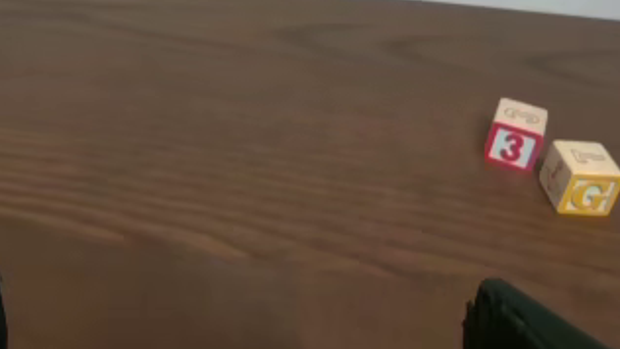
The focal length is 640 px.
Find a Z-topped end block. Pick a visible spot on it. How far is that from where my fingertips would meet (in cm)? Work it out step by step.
Where the fingertips would meet: pixel (231, 311), depth ≈ 9.5 cm
Z-topped end block: pixel (518, 130), depth ≈ 37.7 cm
Ahead = object depth - fingertip depth = 37.7 - 9.5 = 28.2 cm
Right of the fingertips ≈ 16.7 cm
Down from the fingertips ≈ -0.7 cm
Distance = √(ahead² + right² + down²) = √(28.2² + 16.7² + (-0.7)²) = 32.8 cm
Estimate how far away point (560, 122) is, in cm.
43.5
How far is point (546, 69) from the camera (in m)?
0.499
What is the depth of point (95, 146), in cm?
39.3
